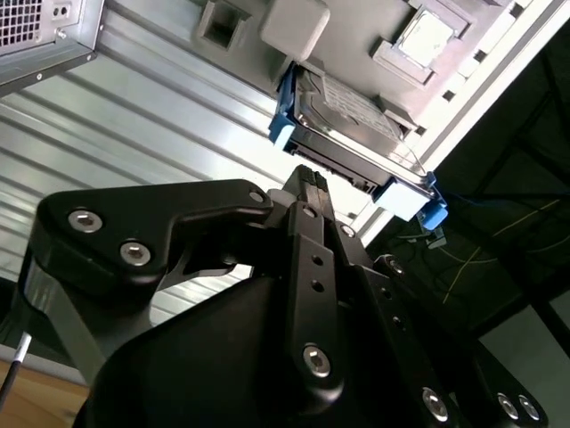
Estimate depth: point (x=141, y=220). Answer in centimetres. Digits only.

8.1

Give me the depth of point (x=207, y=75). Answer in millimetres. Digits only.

329

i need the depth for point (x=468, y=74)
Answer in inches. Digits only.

12.5

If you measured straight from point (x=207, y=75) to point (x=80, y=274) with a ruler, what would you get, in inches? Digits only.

11.7

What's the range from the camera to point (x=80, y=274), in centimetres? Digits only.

6.8

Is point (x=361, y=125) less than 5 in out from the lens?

Nope.

